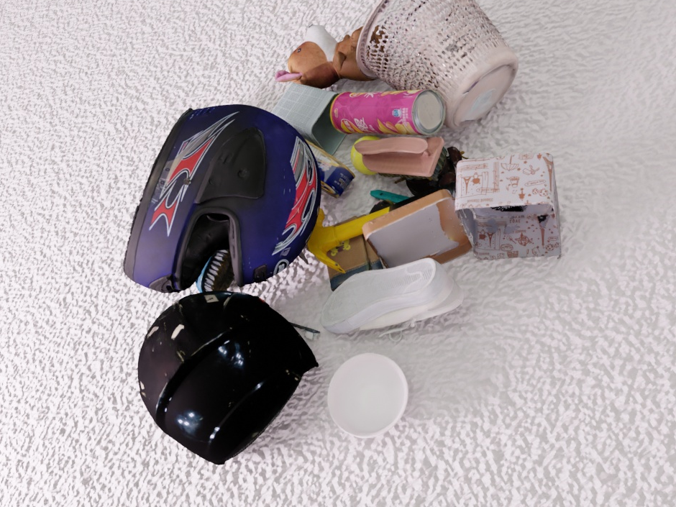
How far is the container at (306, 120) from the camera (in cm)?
117.8
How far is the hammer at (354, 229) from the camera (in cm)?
102.8
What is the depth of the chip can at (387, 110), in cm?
105.8
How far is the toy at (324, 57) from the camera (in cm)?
120.1
